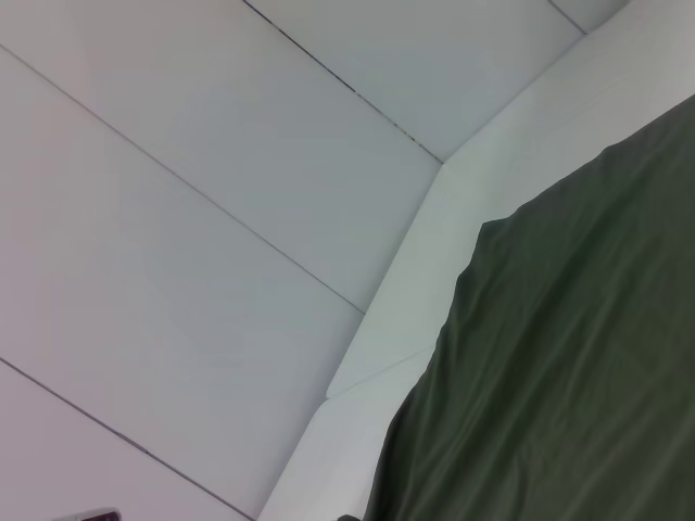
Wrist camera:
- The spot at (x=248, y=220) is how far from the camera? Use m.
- I'd say 1.097 m.
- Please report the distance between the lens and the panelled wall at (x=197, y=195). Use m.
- The camera is 1.075 m from the panelled wall at (x=197, y=195).
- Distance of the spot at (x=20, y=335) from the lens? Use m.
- Approximately 0.913 m.
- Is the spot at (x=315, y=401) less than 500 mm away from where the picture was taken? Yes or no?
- No
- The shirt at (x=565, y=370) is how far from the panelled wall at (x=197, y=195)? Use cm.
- Around 73.9 cm, point to point.
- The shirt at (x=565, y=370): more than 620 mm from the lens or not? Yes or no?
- No
